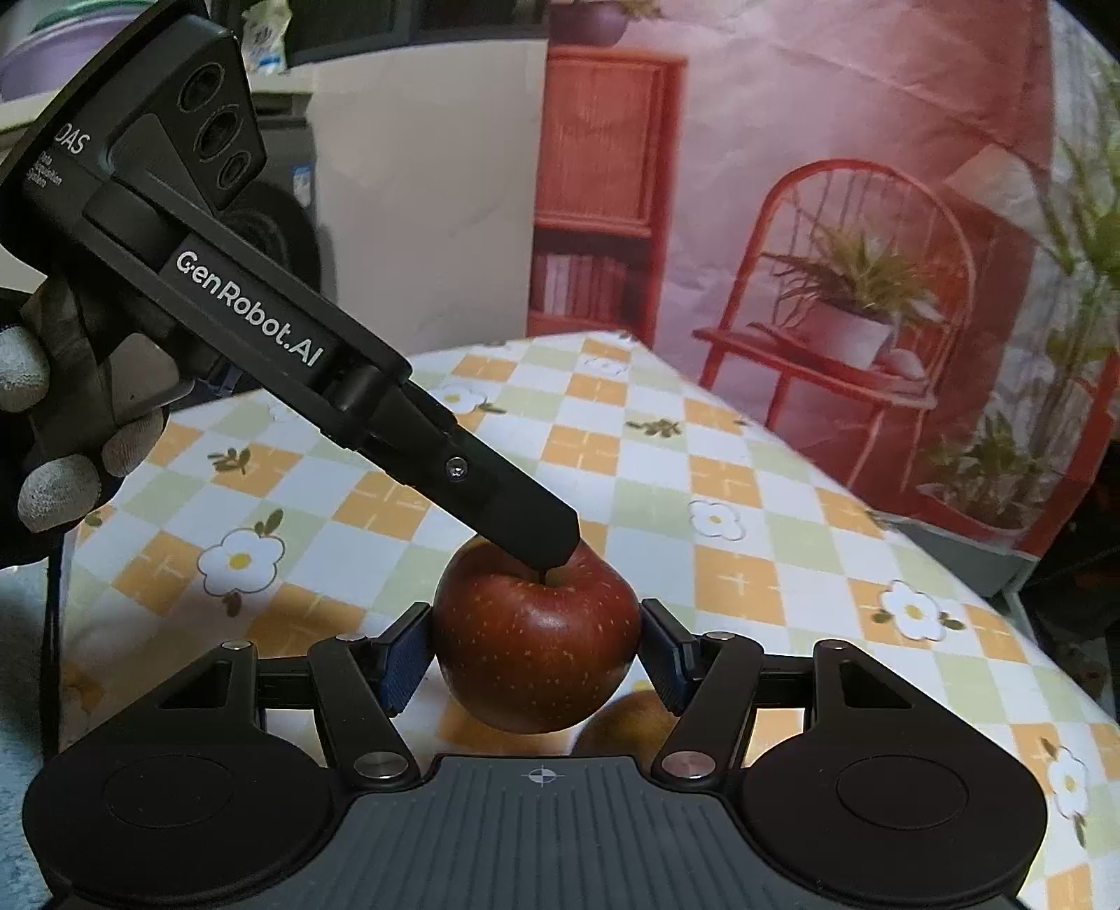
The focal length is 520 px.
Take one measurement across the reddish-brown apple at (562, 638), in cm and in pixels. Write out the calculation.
Actual span ≈ 5.1 cm
Edge pixels: (432, 632), (638, 642)
Apparent span = √((638 - 432)² + (642 - 632)²) = 206 px
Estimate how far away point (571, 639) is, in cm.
11.6
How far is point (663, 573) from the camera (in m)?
0.29
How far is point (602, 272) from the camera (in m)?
0.76
